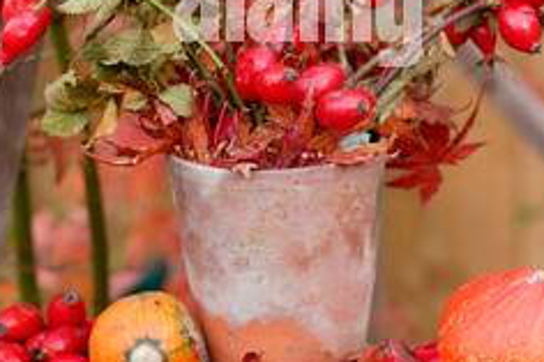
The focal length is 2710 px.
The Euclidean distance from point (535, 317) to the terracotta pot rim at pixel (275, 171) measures 0.13 metres.
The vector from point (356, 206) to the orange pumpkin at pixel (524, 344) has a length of 0.10 metres.
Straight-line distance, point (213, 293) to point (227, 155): 0.06 metres.
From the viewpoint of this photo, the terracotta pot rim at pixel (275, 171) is 1.15 metres away.
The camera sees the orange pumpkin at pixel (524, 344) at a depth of 1.14 metres.
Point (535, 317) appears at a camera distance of 1.15 metres.
